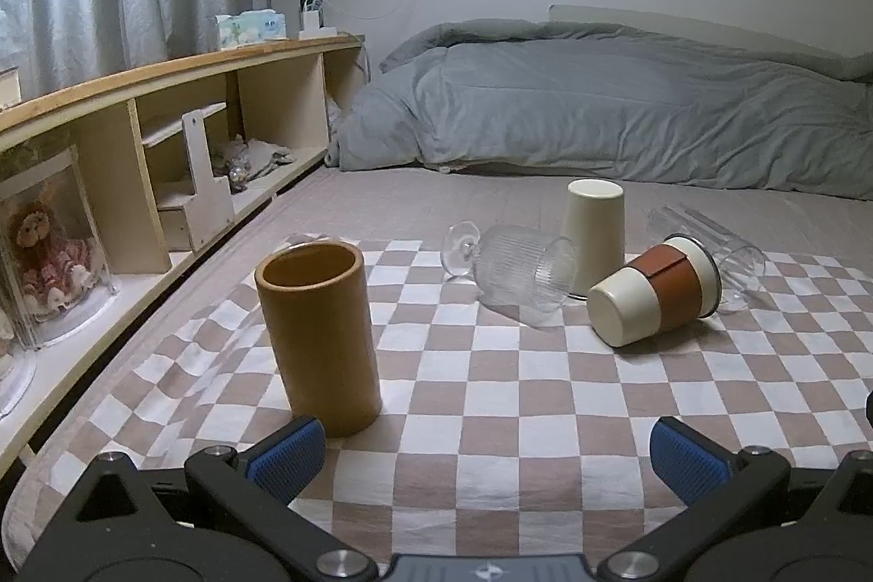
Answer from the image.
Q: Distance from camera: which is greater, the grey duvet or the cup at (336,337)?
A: The grey duvet
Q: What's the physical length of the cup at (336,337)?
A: 13.0 cm
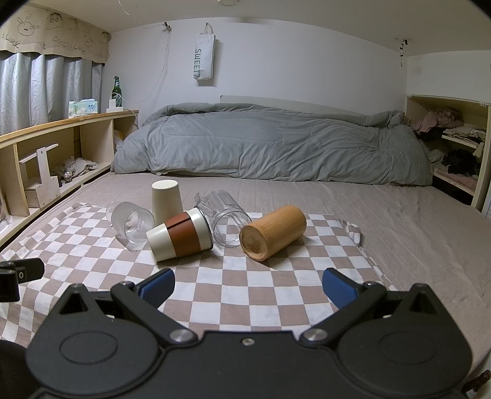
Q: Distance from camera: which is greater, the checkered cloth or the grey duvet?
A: The grey duvet
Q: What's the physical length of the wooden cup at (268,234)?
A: 13.1 cm
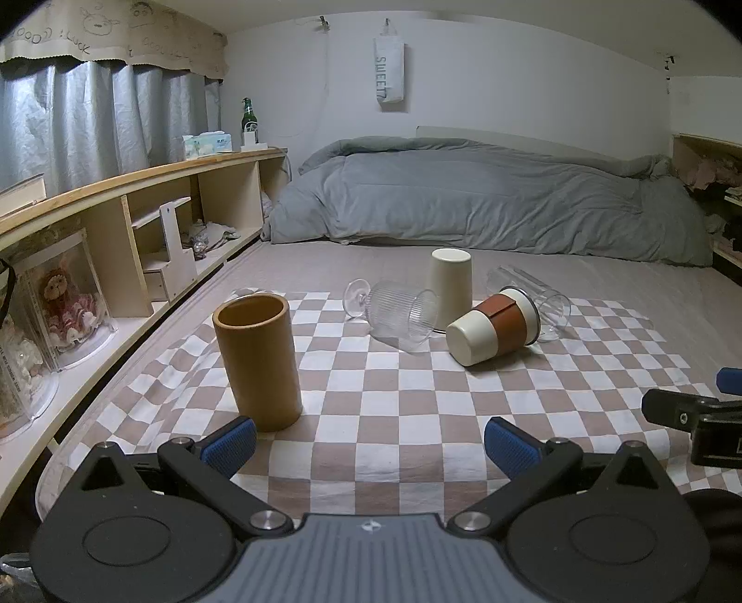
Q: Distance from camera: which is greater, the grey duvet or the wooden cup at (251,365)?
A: The grey duvet
